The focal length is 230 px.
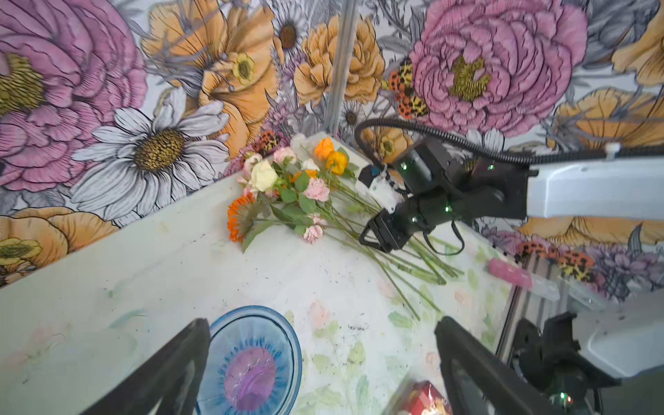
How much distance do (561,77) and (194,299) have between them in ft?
2.691

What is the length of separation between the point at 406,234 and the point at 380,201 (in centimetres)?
7.4

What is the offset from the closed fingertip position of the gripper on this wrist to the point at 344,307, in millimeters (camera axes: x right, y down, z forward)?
(42, 153, 377)

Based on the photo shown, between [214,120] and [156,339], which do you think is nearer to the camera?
[156,339]

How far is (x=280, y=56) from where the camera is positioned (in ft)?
1.983

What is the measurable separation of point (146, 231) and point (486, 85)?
83.7 cm

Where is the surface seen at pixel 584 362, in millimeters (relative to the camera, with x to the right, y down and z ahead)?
(370, 216, 331)

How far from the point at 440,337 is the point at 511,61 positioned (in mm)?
626

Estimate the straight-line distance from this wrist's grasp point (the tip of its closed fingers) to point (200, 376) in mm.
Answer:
47

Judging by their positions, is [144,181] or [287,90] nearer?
[144,181]

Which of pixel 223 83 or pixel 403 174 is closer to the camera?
pixel 403 174

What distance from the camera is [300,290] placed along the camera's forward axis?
481 millimetres

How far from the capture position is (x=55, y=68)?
34.2 centimetres

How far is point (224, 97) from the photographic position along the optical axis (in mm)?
553

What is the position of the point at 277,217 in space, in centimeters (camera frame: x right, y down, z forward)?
(-11.3, 4.1, 57.6)

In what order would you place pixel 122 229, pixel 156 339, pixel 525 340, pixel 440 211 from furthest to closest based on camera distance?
pixel 122 229
pixel 525 340
pixel 156 339
pixel 440 211

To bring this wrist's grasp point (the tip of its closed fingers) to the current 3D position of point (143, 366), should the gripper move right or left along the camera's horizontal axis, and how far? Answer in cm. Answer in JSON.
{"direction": "left", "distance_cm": 5.0}

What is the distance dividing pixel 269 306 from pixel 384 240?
251 millimetres

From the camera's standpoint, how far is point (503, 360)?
0.446 meters

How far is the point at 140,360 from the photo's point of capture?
375mm

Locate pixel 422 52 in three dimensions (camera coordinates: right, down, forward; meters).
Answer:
(0.256, -0.357, 0.603)

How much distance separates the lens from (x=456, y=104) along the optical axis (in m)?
0.602

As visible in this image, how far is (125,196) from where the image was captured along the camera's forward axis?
1.669ft

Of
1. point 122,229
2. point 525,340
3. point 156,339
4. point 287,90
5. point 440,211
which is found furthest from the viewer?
point 287,90

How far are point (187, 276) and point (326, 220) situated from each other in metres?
0.315

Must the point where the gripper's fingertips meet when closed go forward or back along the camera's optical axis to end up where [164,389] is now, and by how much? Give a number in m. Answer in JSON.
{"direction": "back", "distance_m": 0.027}

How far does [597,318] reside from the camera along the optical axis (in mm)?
320
